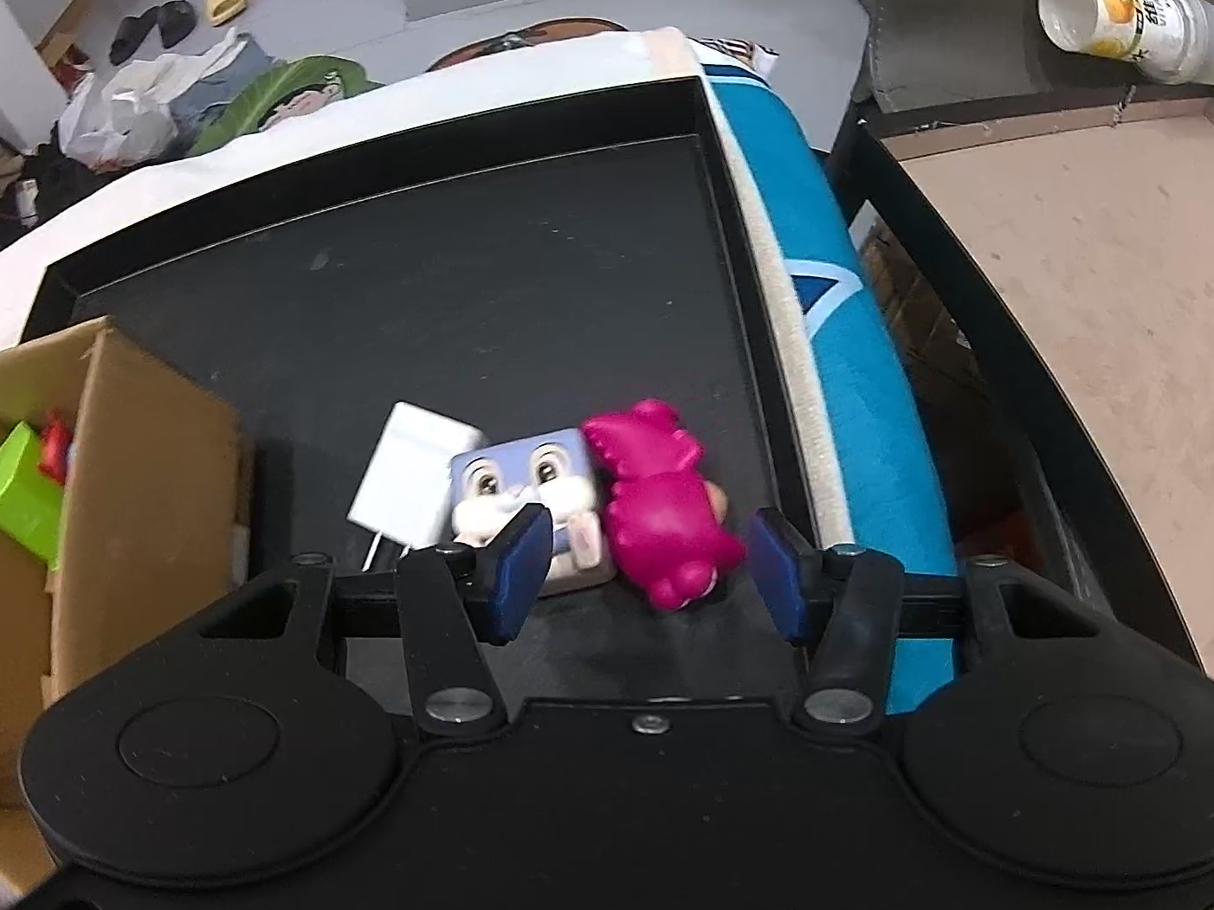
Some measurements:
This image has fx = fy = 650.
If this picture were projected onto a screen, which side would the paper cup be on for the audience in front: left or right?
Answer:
Right.
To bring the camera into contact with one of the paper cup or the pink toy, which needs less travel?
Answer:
The pink toy.
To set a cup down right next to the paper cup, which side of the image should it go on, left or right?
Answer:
Right.
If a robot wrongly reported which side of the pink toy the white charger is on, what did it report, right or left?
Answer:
Right.
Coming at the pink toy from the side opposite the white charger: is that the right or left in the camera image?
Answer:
Right.
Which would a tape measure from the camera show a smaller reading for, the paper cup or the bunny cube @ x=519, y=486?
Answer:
The bunny cube.
